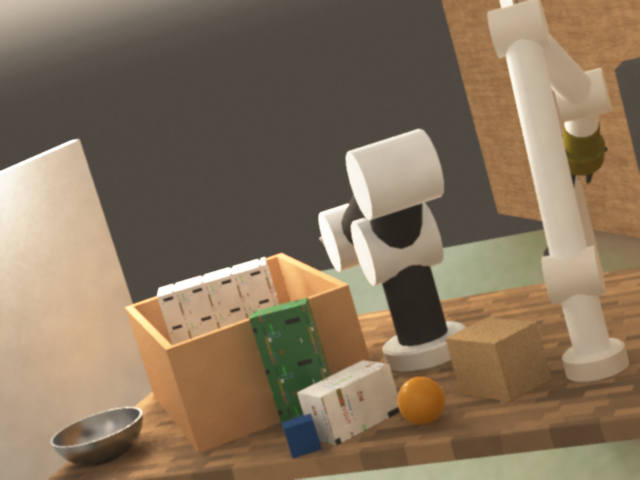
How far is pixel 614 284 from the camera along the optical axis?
2.352 meters

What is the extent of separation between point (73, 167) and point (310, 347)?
2.805 ft

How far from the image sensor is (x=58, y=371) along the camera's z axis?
256.1 centimetres

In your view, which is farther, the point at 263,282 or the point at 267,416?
the point at 263,282

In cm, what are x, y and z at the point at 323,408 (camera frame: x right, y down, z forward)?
(0.5, 23.9, 196.7)

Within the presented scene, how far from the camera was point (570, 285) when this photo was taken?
1.906 meters

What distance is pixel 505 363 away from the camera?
1938mm

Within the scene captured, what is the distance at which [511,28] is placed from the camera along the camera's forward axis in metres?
1.942

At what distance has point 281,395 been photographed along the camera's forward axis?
2097 mm

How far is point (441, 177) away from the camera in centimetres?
205.1

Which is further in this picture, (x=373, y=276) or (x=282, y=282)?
(x=282, y=282)

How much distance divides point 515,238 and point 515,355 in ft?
15.558

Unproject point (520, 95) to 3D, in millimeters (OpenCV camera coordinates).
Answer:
(281, -203, 1947)

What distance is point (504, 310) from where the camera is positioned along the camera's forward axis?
2.388 m

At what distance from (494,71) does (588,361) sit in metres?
4.981

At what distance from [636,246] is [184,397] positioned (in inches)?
161.58

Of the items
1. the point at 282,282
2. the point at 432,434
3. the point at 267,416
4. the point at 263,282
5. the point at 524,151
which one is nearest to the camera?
the point at 432,434

